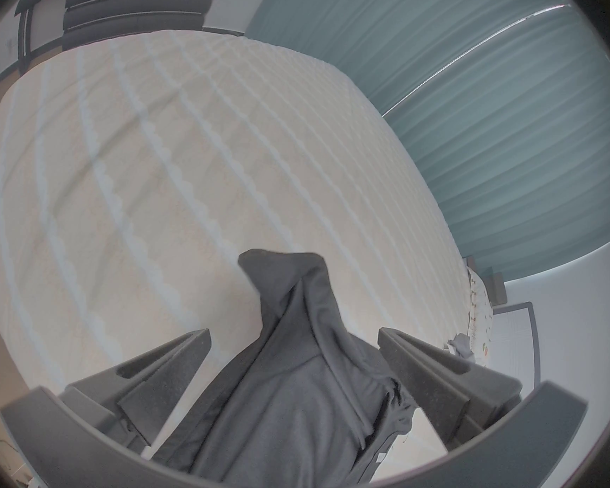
* **the spot at <460, 238> depth (from camera):** 124.3 centimetres
* **the spot at <432, 161> distance from lens:** 110.2 centimetres
* **the spot at <225, 175> camera distance:** 20.9 centimetres
* **the spot at <452, 187> z-depth:** 110.7 centimetres
* **the spot at <331, 205> vs the spot at <403, 123> nearer:** The spot at <331, 205>
* **depth of the spot at <257, 312>:** 18.6 centimetres
* **est. distance the spot at <257, 312> to the spot at <225, 175>:** 17.0 centimetres
